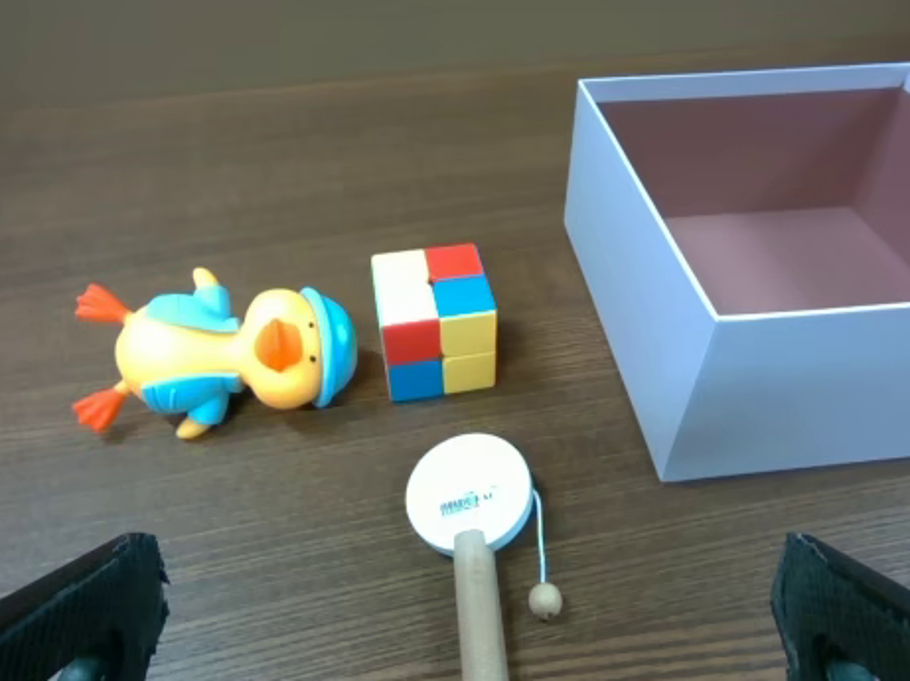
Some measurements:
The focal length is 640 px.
If a tool sweeps the two-by-two coloured cube at 433,291 rightward in the camera image, does the two-by-two coloured cube at 433,291 get closer to the glossy yellow-and-blue toy?

no

In the camera's view, shifting the gripper which way, right or left, would widen the sideways gap to the glossy yellow-and-blue toy?

right

